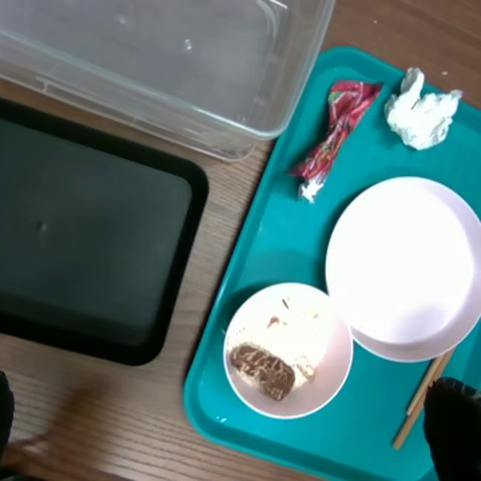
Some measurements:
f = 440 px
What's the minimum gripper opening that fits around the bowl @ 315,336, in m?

0.117

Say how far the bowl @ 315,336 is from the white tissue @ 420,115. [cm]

24.1

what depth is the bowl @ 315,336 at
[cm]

41.5

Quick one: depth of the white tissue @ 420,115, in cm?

42.8

